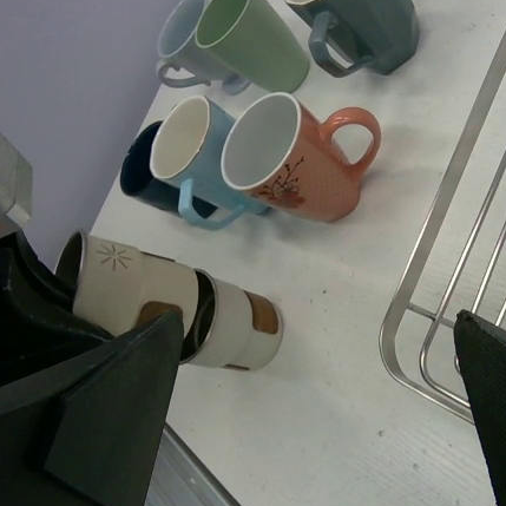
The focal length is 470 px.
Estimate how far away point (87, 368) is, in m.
0.093
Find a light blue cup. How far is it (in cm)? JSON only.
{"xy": [185, 129], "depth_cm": 42.6}
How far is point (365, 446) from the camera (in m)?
0.328
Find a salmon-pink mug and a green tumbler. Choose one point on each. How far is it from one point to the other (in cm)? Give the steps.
Salmon-pink mug: pixel (311, 171), depth ≈ 33.8 cm
Green tumbler: pixel (243, 32), depth ≈ 42.9 cm
Gap across the image ≈ 16.0 cm
Depth gap = 42.9 - 33.8 = 9.1 cm
Total distance = sqrt(gap across the image^2 + depth gap^2) = sqrt(16.0^2 + 9.1^2) = 18.4 cm
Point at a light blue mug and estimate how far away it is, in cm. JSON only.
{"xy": [181, 52], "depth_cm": 50.5}
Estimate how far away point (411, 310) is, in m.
0.339
